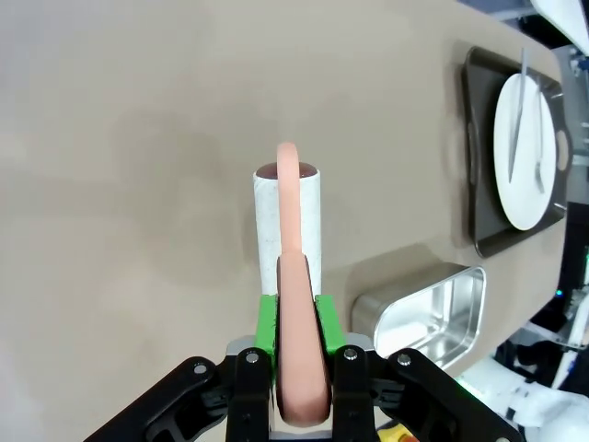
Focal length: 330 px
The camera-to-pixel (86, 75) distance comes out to 20.9 cm.
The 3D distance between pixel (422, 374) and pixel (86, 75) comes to 28.6 cm.
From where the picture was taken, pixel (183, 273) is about 27.0 cm away.
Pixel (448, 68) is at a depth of 36.6 cm.
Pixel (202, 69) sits 24.9 cm from the camera.
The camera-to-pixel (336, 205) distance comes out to 32.3 cm.
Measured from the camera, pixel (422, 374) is 9.4 cm away.
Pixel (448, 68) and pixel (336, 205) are 24.6 cm apart.
